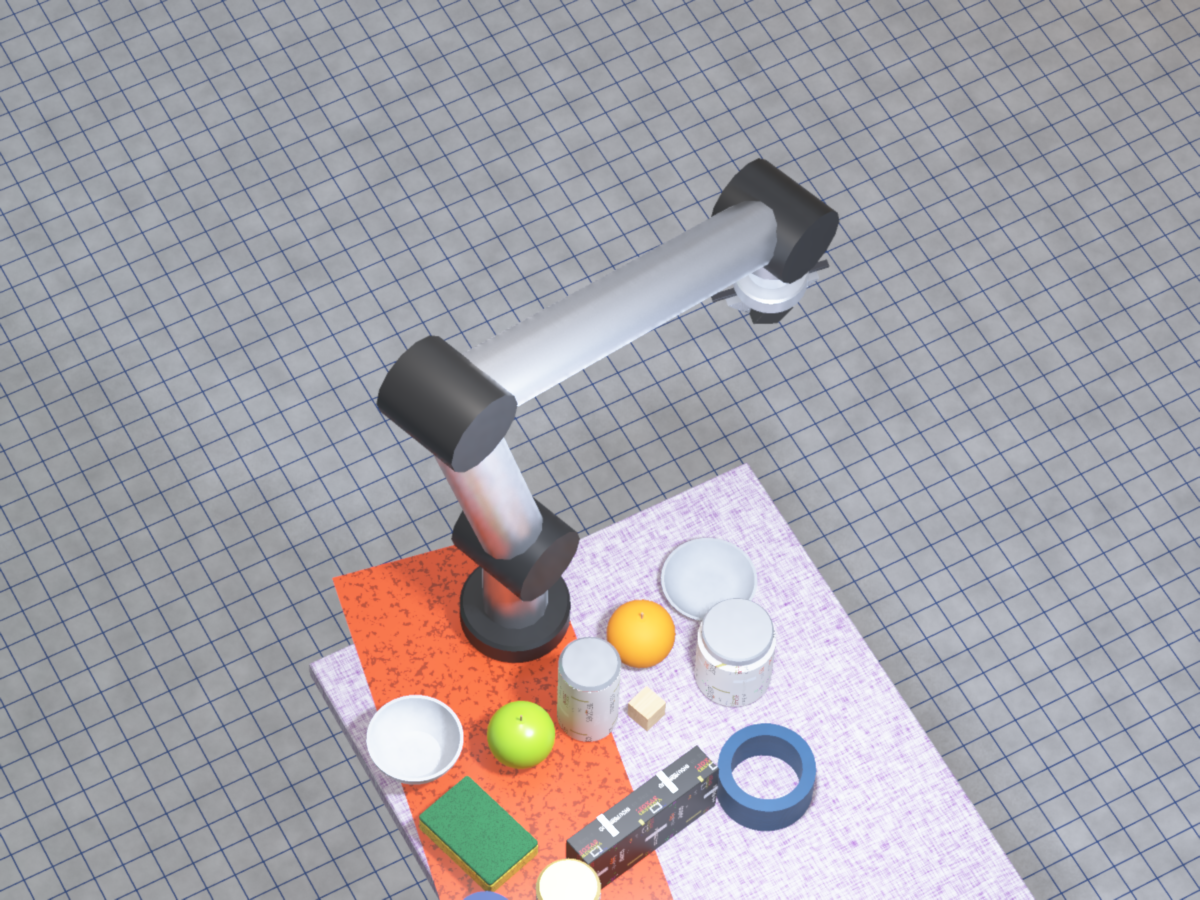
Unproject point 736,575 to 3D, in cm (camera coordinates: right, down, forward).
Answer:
(15.0, 13.8, 425.9)

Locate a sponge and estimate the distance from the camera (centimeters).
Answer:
(478, 834), 406.3 centimeters

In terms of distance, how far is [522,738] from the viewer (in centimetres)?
408.6

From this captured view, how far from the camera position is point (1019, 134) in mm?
5648

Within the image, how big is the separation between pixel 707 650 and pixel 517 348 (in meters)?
0.508

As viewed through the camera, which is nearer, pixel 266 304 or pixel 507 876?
pixel 507 876

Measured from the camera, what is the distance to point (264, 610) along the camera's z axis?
17.067ft

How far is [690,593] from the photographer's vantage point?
13.946 ft

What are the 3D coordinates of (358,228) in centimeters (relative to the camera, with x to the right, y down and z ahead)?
(-34.6, -31.7, 553.4)

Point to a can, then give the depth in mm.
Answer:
(588, 689), 4054 mm

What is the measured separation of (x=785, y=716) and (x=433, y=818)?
0.403 metres

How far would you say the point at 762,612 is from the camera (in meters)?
4.125

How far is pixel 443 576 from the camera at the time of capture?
13.974ft

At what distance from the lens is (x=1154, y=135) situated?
18.544 ft

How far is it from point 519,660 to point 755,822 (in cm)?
31.9

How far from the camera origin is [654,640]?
4.154 m

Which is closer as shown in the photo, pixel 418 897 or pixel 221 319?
pixel 418 897

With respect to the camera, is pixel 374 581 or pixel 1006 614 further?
pixel 1006 614

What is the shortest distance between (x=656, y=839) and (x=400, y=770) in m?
0.287
